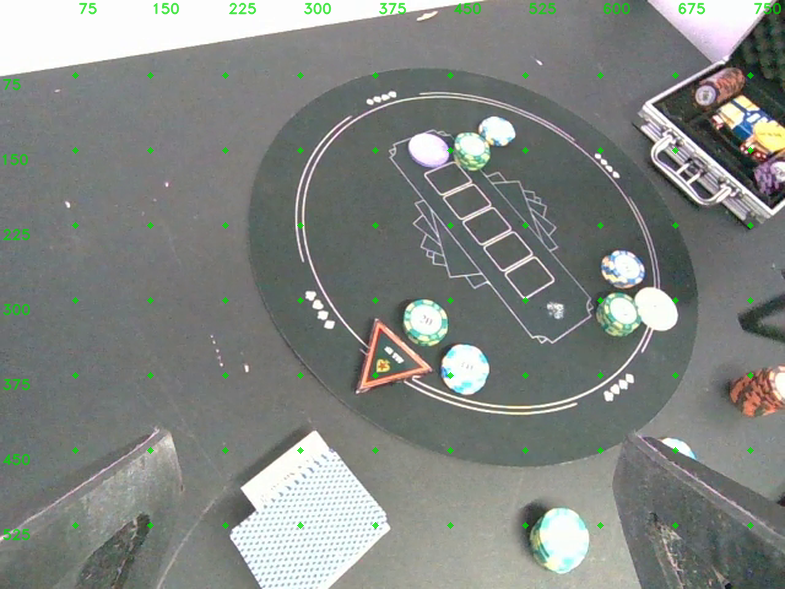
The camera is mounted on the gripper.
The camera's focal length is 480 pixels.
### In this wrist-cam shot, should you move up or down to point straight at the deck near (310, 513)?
Down

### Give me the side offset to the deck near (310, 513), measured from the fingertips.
0.059 metres to the left

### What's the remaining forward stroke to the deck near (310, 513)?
~0.157 metres

